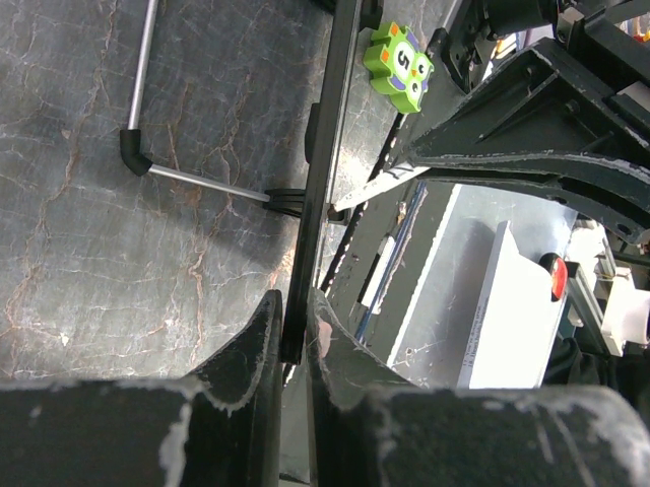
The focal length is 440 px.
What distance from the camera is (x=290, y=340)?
0.324ft

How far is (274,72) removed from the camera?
0.983 ft

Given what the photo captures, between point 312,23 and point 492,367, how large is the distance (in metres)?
0.44

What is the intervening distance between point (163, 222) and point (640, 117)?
239 mm

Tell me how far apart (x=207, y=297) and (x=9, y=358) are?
4.39 inches

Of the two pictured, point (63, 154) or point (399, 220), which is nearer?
point (63, 154)

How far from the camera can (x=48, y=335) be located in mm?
215

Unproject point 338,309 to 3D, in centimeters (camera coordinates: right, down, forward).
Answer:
(1.1, 5.6, 37.4)

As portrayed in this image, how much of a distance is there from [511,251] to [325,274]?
0.31m

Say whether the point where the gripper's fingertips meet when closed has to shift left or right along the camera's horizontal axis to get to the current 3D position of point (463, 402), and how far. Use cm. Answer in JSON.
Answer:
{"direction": "right", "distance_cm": 2.1}

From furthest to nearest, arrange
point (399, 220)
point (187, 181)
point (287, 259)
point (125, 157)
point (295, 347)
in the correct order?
point (399, 220) → point (287, 259) → point (187, 181) → point (125, 157) → point (295, 347)

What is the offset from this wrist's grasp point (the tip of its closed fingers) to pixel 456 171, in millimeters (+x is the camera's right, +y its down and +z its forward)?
(83, -58, 96)

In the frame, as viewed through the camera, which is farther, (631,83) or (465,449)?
(631,83)

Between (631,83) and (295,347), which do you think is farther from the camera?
(631,83)

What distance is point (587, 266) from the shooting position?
0.81 meters

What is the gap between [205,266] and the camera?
0.28 metres

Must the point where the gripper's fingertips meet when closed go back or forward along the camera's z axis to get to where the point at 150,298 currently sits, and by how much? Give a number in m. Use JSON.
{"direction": "forward", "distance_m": 0.104}

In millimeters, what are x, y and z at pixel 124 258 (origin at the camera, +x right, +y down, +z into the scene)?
(-113, 8, 239)

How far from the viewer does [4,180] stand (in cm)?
19.5

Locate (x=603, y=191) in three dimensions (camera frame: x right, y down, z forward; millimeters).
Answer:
(134, -25, 218)

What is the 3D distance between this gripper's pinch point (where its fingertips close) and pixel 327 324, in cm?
4.2

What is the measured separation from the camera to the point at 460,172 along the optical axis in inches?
9.62

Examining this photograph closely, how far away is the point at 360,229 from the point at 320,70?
0.440 feet

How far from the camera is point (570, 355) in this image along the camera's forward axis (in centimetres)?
91.8

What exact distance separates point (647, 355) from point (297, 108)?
913 mm

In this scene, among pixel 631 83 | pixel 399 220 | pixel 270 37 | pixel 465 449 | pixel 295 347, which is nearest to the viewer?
pixel 465 449

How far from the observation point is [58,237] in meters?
0.21
